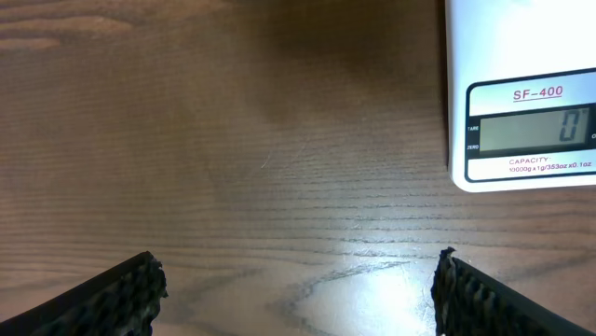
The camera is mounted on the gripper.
[INFO] the display distance from fingertips (m): 0.16
[INFO] the scale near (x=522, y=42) side relative to gripper (left/right): right
[INFO] fingertip approach distance the scale (m): 0.09
